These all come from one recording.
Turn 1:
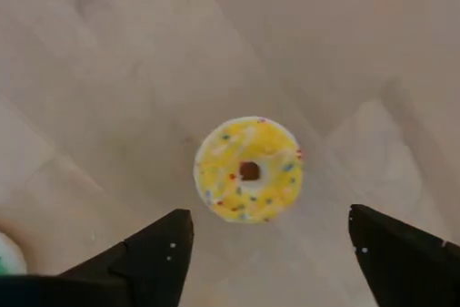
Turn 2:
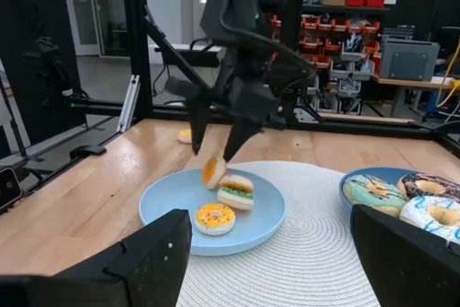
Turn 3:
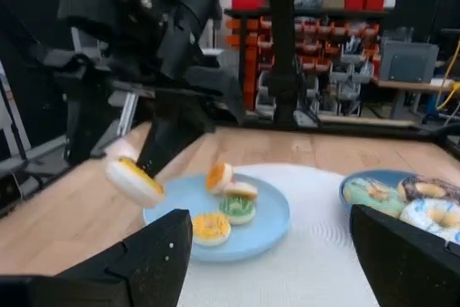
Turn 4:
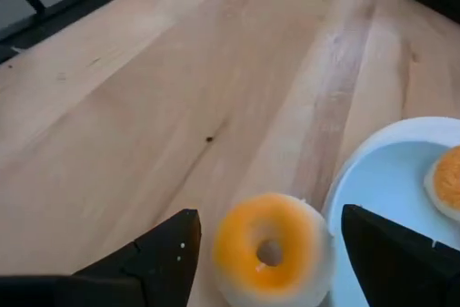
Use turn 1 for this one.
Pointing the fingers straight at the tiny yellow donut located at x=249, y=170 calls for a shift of 0.8 cm left and 0.8 cm up.
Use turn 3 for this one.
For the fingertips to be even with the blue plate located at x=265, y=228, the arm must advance 21.3 cm.
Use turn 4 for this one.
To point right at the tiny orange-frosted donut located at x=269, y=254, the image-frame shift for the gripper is down.
